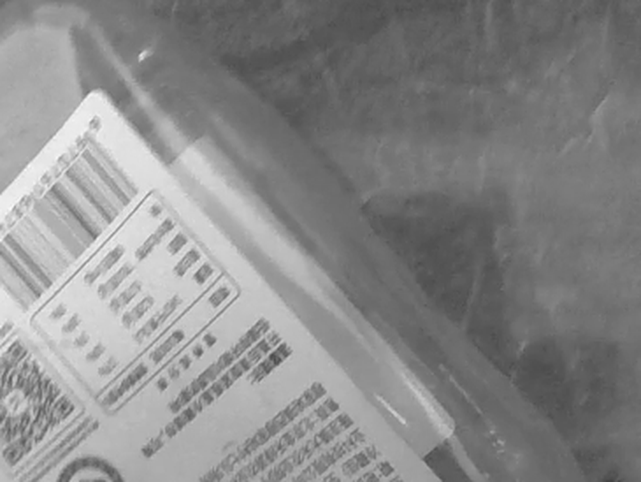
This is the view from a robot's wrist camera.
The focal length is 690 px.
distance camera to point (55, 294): 10.7 cm
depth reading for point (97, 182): 10.7 cm
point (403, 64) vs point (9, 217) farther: Point (403, 64)
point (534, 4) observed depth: 14.8 cm
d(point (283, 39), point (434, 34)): 3.2 cm
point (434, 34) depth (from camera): 15.1 cm
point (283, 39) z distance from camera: 15.6 cm
